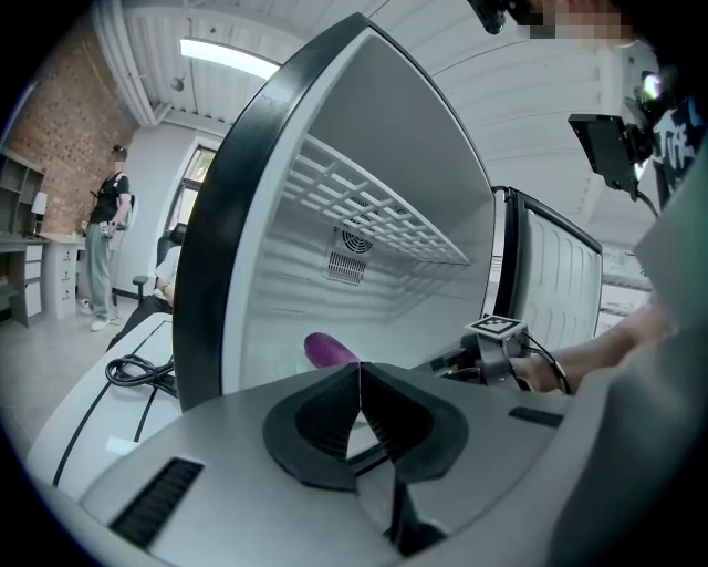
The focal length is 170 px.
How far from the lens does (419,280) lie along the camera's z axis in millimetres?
402

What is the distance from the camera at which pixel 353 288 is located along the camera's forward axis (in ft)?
1.174

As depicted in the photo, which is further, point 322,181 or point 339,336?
point 339,336

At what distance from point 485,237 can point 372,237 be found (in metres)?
0.241

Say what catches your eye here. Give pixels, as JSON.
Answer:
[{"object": "eggplant", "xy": [329, 350]}]

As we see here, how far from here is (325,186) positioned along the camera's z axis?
16.3cm

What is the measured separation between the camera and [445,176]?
26.9 centimetres

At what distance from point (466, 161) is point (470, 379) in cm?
33.2

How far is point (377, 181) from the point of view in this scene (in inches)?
5.46

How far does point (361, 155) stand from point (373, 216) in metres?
0.141

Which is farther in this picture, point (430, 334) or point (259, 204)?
point (430, 334)

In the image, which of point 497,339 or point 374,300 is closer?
point 497,339

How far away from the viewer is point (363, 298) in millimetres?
378

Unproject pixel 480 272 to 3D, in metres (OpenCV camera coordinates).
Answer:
(0.254, -0.019, 0.295)

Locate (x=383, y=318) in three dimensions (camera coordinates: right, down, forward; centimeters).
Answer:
(7.1, 9.4, 42.4)

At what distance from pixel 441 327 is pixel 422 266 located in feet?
0.511

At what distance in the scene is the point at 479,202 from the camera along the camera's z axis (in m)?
0.299

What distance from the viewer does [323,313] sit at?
322 mm
